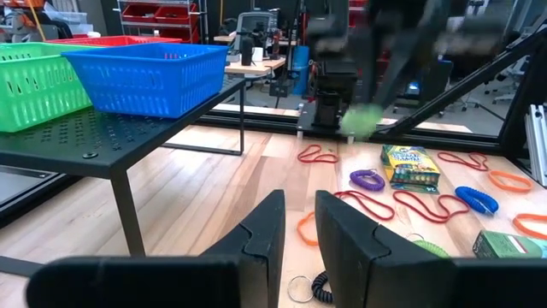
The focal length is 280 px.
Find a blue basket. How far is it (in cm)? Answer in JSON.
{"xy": [147, 79], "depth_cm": 24.3}
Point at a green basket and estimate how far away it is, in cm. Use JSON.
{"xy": [43, 92], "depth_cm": 23.6}
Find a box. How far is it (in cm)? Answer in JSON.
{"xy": [413, 172], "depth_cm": 43.0}
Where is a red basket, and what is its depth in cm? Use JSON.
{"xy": [169, 14], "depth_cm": 420.3}
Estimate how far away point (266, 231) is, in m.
0.07
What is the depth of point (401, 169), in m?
0.43
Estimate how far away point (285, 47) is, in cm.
355.4
